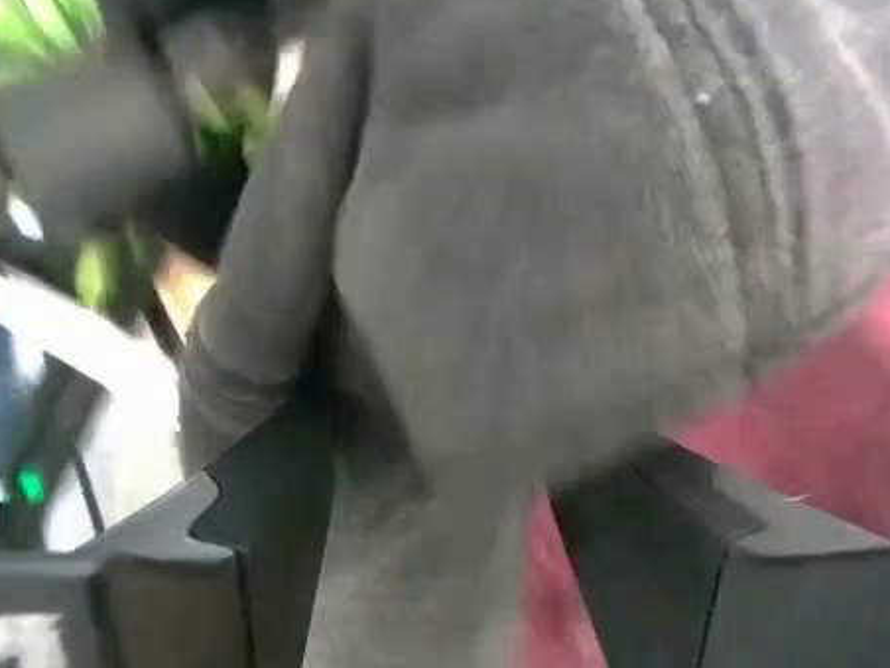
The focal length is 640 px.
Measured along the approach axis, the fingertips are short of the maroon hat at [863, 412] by 3.7cm.
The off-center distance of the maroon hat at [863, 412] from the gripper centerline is 10.2cm to the right.
